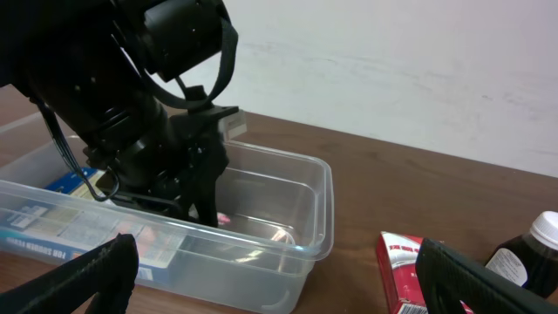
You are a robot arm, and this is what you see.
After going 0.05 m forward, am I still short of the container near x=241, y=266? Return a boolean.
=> true
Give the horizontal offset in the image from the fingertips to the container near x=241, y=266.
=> left by 0.028 m
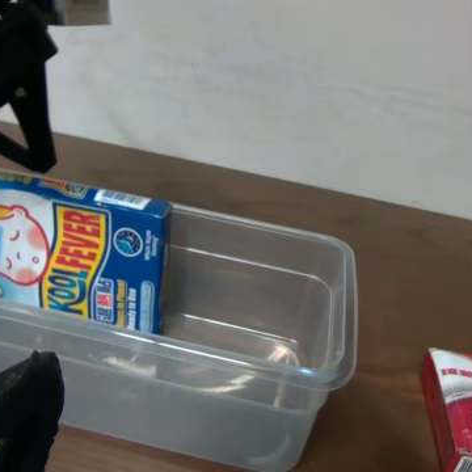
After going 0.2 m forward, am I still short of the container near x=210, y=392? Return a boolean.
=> false
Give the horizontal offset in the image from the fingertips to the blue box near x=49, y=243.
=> left by 0.152 m
